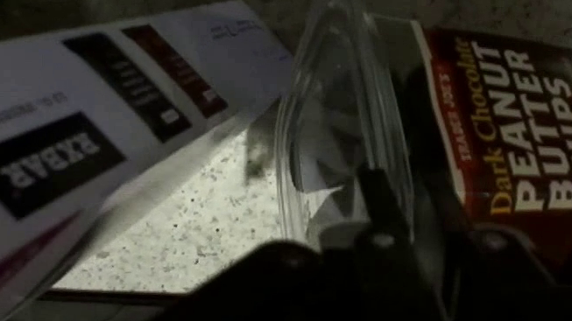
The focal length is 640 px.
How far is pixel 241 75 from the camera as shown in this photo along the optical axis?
0.951ft

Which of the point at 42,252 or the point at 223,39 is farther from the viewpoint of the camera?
the point at 223,39

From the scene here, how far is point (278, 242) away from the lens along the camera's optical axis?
0.407 feet

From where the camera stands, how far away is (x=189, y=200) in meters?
0.418

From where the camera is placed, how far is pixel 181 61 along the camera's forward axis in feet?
0.838

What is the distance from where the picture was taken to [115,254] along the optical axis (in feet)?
1.468

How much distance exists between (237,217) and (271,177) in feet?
0.121

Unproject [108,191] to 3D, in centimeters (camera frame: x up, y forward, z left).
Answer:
(-0.8, 17.1, 4.7)

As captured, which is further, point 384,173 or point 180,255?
point 180,255

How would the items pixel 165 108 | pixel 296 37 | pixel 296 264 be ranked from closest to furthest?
pixel 296 264, pixel 165 108, pixel 296 37

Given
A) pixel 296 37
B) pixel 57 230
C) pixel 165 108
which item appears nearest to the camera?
pixel 57 230

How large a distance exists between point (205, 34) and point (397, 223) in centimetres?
18.2

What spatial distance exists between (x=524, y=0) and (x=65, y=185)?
25.8 centimetres

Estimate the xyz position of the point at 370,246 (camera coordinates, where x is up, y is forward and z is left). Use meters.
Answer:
(-0.017, 0.126, -0.017)

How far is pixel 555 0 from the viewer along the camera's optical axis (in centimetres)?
32.4

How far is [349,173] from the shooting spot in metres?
0.195

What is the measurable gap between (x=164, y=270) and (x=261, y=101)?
18.7cm

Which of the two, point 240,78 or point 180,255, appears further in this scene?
point 180,255

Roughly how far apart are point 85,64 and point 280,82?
13.5 centimetres

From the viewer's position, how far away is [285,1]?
0.363m

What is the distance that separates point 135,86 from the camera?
218 millimetres

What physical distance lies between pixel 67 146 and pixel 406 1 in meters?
0.227

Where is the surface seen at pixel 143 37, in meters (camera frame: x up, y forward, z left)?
(0.048, 0.248, 0.055)
